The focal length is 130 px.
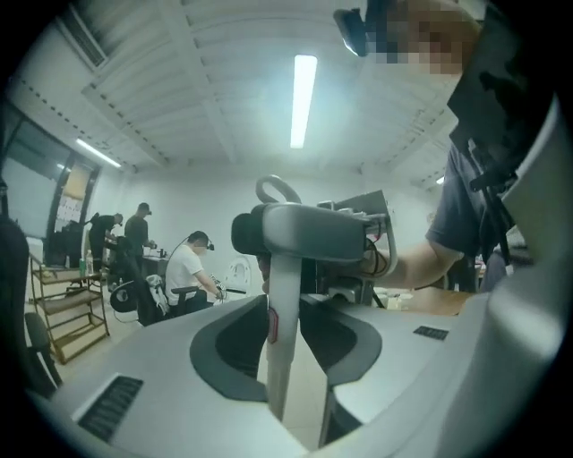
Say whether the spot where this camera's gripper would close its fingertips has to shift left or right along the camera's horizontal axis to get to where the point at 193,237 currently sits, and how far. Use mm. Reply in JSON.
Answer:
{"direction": "left", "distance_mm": 874}

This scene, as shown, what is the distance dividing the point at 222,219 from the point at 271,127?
5.807 feet

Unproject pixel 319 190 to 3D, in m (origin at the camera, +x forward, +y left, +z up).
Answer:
(2.452, -0.698, 0.634)

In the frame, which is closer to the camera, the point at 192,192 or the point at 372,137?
the point at 372,137

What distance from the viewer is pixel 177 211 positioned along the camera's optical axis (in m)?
2.314

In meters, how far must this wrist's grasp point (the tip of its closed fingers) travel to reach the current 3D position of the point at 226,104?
2.307

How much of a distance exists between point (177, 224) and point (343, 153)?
3510 millimetres

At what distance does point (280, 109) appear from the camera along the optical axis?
5.099ft

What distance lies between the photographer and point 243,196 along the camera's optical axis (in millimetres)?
2399

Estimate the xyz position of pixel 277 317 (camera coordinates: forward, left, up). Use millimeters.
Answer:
(93, 3, -73)

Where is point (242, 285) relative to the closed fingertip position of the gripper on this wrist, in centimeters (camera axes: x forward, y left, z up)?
(162.5, 55.8, -79.6)

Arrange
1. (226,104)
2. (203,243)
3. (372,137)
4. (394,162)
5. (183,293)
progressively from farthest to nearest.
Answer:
(394,162) > (372,137) > (226,104) > (203,243) > (183,293)

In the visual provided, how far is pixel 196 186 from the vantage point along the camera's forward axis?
95.69 inches

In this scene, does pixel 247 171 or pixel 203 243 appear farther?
pixel 247 171

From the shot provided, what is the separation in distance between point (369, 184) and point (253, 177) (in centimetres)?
226.2

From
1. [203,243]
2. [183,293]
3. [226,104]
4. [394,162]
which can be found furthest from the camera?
[394,162]

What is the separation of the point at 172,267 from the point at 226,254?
3.925 ft

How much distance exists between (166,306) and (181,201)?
2.153m

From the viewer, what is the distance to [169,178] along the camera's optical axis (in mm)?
2464

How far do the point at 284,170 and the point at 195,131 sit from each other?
179.0 cm

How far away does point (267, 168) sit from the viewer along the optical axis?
253.5 cm

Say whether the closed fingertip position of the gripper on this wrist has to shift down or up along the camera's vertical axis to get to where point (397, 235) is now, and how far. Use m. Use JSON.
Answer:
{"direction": "down", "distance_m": 0.162}

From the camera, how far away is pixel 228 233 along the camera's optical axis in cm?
225.6

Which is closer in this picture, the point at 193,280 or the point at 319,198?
the point at 193,280

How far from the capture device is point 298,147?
5.767 ft

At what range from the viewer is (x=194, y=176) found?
247.9 cm

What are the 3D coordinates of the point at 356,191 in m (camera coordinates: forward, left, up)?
(2.472, -1.499, 0.658)
